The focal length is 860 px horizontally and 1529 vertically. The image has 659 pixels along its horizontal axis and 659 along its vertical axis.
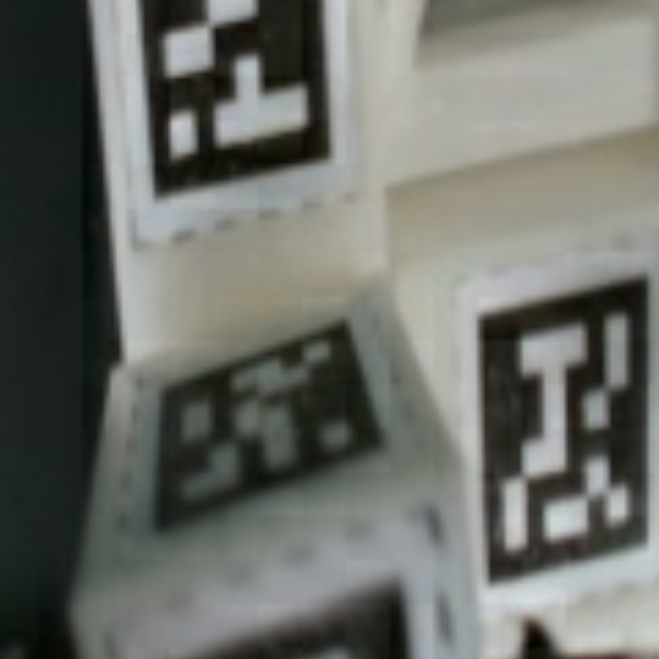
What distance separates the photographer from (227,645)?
0.065 m

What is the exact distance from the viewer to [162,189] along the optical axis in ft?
0.313

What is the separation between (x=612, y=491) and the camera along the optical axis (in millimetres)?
111

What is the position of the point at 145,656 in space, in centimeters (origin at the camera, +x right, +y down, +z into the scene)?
(-1.3, 1.3, 6.4)

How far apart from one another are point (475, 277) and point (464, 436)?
0.45 inches

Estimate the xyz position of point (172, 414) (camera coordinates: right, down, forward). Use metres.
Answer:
(-0.015, 0.005, 0.081)

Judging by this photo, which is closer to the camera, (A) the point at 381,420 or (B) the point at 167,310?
(A) the point at 381,420

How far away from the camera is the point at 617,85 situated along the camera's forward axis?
0.358 ft

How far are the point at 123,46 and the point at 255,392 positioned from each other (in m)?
0.028

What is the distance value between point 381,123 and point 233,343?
0.025 meters

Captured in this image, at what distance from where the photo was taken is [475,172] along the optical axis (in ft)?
0.356

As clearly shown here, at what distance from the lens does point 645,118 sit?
111 mm

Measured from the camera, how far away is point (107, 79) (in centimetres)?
9.2

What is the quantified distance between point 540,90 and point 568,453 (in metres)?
0.025

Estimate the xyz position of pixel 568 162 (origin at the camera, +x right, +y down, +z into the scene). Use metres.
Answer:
(0.029, -0.012, 0.109)

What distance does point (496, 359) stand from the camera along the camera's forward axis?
0.105 meters

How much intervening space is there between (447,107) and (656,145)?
2.6 cm

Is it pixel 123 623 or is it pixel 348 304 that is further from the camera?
pixel 348 304

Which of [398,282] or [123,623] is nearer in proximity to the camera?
[123,623]

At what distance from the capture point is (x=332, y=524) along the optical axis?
0.212ft
